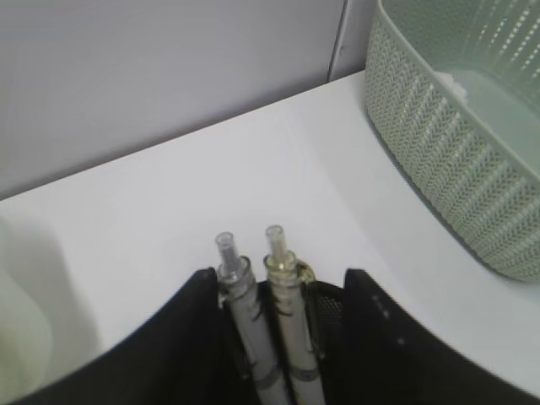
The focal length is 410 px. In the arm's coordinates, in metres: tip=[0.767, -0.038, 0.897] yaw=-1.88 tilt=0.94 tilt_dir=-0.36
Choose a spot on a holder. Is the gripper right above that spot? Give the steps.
Holder: pixel (447, 148)
Going straight down, the gripper lands at: (261, 368)
Gap right in the picture ≈ 0.099 m
Gap up in the picture ≈ 0.105 m
Picture right, in the arm's axes = (cos(yaw), sin(yaw)) = (cos(-1.88), sin(-1.88)) = (-0.304, -0.953)
Picture up, in the arm's axes = (-sin(yaw), cos(yaw)) = (0.953, -0.304)
Move = gap right × picture right + gap up × picture up = 0.099 × (-0.304, -0.953) + 0.105 × (0.953, -0.304) = (0.070, -0.126) m
Target = tip + move = (0.767, -0.038) + (0.070, -0.126) = (0.837, -0.164) m
Distance to move = √(0.070² + (-0.126)²) = 0.144 m
Lined up (within 0.02 m)? 0.144 ≥ 0.02, so no
